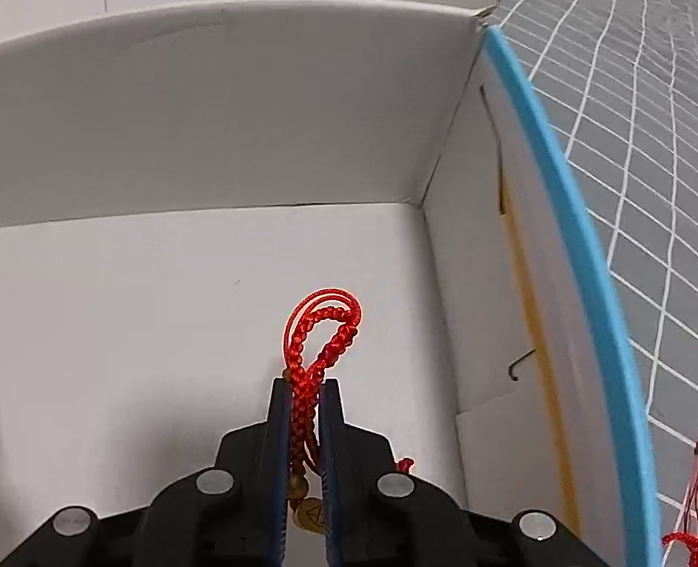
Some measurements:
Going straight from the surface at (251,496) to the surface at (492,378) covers 0.111 m.
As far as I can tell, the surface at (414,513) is 0.071 m from the camera.
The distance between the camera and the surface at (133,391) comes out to 0.186 m.
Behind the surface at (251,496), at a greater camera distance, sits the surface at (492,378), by 0.086 m.
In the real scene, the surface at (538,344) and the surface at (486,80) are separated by 0.093 m, point to point.
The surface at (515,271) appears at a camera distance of 0.140 m.
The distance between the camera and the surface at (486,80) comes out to 0.148 m.
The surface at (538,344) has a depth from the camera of 0.126 m.
